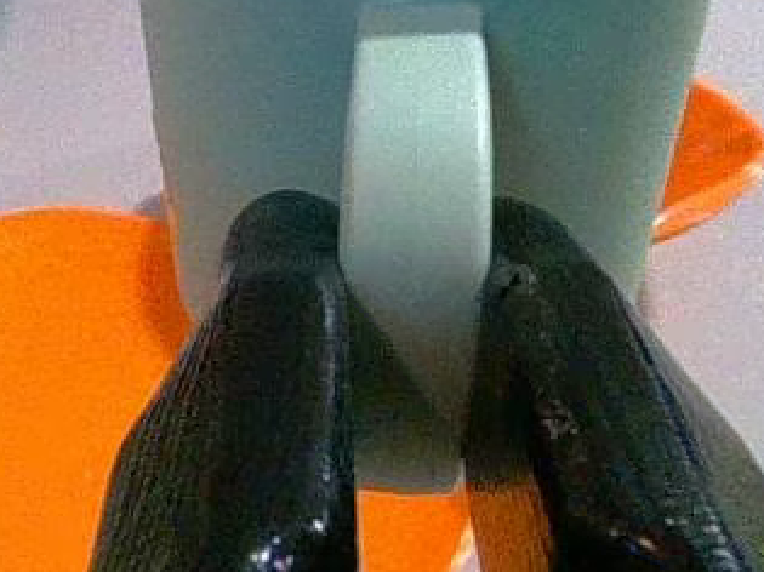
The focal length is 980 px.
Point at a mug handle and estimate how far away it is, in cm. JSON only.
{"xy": [415, 233], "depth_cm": 7.9}
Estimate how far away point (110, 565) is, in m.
0.060
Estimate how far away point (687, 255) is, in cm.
35.0
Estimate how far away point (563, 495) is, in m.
0.061
